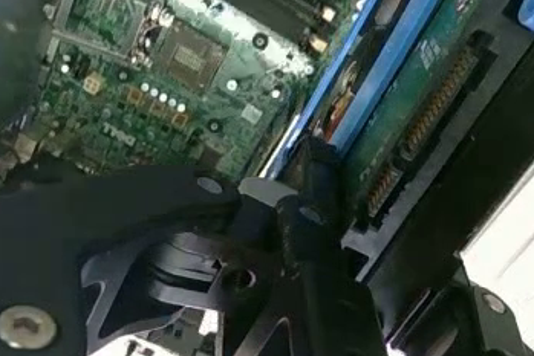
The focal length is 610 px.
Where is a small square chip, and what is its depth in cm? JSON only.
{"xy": [187, 55], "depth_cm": 43.1}
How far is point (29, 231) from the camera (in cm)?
8.0
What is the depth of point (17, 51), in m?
0.39
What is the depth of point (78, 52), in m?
0.43
